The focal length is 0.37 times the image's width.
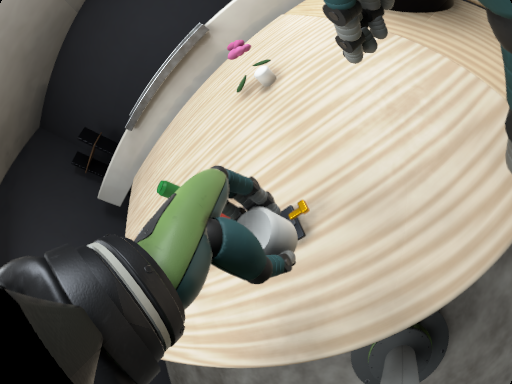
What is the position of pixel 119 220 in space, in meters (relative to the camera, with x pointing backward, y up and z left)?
(-2.421, -0.440, 2.107)

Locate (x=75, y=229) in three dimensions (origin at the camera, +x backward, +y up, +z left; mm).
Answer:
(-1730, -504, 2424)

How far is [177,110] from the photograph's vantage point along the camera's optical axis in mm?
1511

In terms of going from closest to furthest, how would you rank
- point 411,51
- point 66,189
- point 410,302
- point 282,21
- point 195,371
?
point 410,302 → point 411,51 → point 282,21 → point 195,371 → point 66,189

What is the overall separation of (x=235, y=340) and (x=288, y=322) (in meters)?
0.17

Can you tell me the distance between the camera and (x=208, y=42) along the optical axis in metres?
1.13

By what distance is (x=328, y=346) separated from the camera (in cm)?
26.0

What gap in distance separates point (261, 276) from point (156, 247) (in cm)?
7.1

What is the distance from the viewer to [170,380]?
142.6cm

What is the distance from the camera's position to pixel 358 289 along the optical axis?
27.6cm

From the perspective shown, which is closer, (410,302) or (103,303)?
(103,303)

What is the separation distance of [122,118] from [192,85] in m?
1.84

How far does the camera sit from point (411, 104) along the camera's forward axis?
299mm

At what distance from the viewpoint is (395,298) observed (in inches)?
8.91

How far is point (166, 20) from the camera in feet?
4.98

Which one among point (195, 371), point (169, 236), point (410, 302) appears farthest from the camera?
point (195, 371)

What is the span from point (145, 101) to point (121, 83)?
1.42 meters

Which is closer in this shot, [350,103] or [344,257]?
[344,257]

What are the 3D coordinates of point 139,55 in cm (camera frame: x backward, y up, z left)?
(-174.8, 180.3, 153.9)

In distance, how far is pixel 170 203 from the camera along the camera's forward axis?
0.10 meters

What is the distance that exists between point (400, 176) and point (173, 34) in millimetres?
2771
